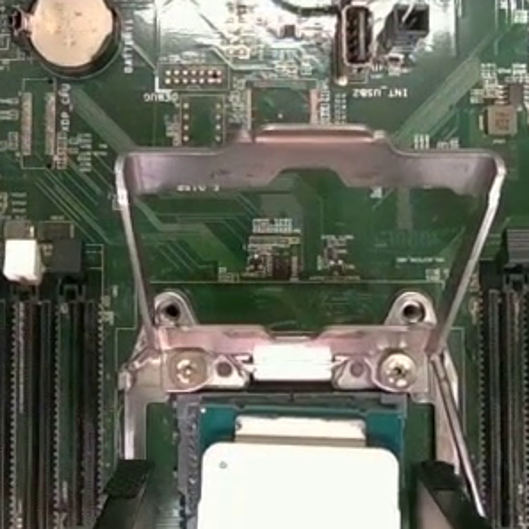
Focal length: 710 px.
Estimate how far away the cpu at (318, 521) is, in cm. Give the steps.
True size ≈ 4.3 cm
Edges: (196, 521), (399, 521)
Size in pixels = 399 − 196 = 203 px
Depth = focal length × true size ÷ size in pixels = 710 × 4.3 ÷ 203 = 15.0 cm
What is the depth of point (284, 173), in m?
0.164
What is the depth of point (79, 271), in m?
0.148
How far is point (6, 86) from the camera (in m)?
0.167
